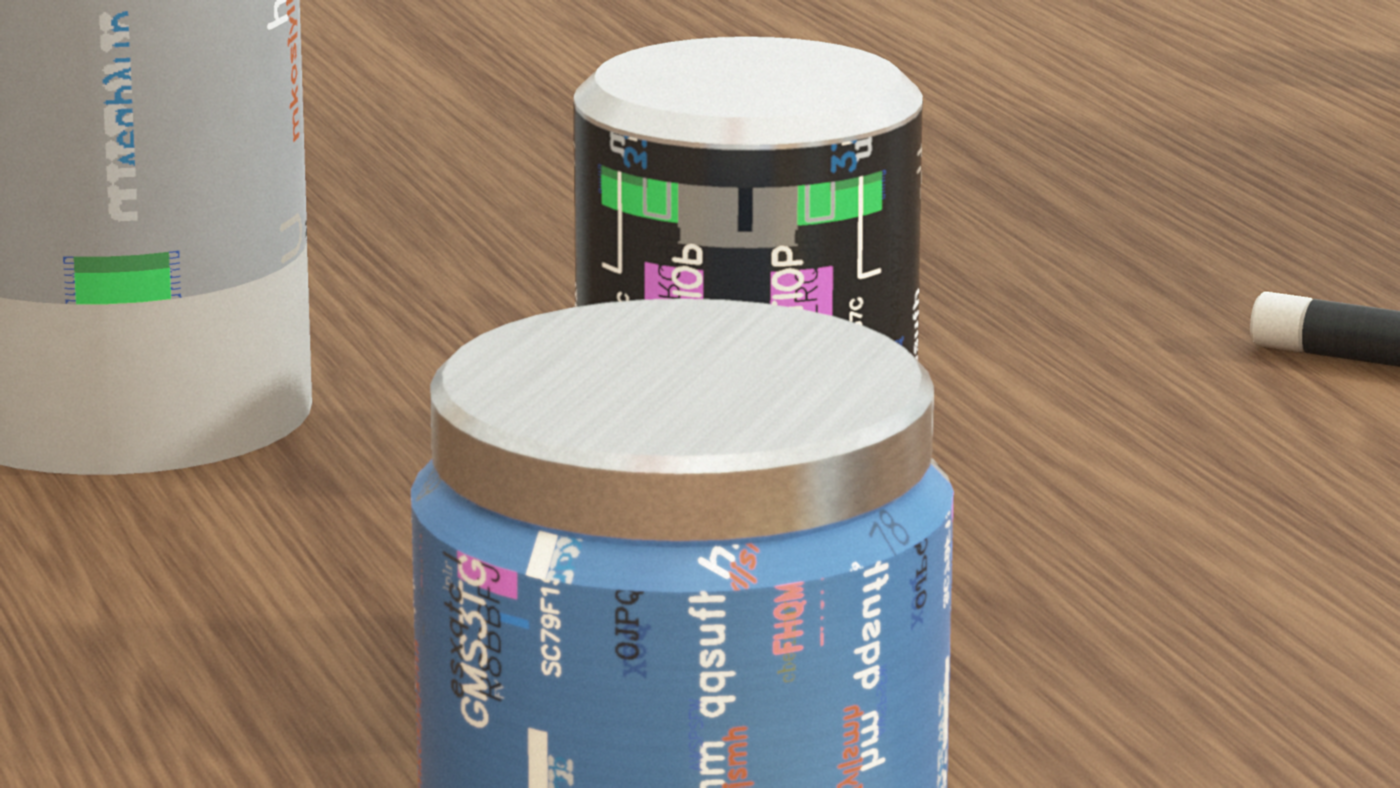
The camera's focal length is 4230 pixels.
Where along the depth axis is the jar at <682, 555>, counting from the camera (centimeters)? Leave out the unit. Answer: 64.5
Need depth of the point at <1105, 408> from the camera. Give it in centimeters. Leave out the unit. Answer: 98.5
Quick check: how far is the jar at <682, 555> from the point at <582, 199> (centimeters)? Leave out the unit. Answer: 16.3
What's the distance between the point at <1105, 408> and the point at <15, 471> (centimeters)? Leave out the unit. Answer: 25.1
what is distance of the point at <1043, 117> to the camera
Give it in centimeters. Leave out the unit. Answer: 122.2
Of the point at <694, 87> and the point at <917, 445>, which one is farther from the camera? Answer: point at <694, 87>
